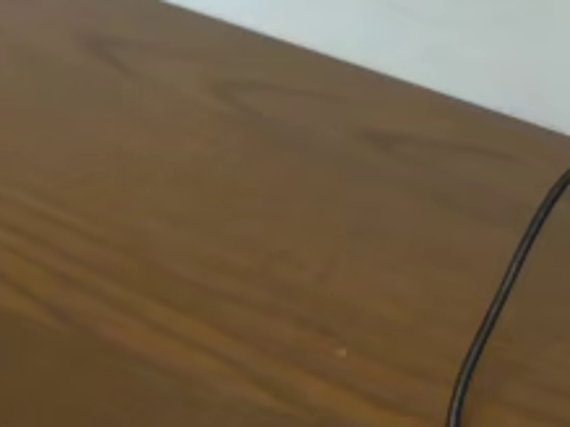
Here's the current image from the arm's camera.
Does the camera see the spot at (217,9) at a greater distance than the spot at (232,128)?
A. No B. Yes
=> B. Yes
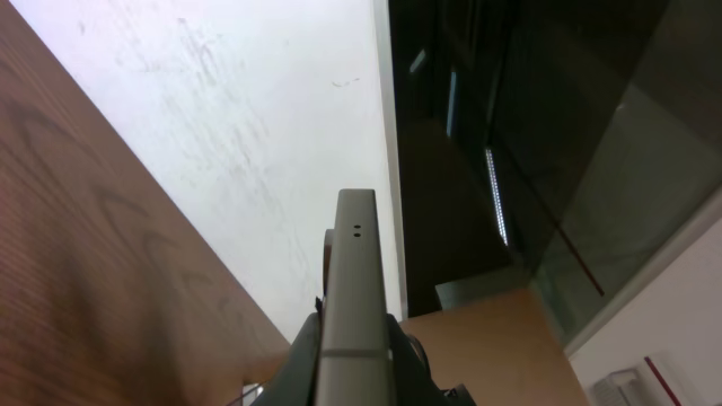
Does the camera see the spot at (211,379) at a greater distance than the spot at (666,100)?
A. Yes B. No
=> B. No
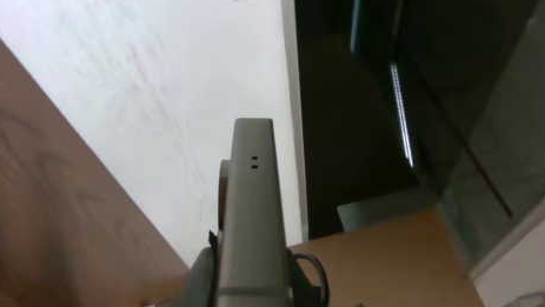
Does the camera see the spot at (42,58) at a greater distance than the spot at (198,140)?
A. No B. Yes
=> A. No
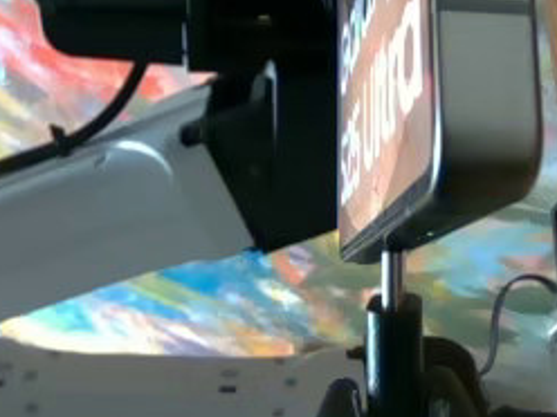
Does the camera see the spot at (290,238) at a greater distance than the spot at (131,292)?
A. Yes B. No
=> B. No
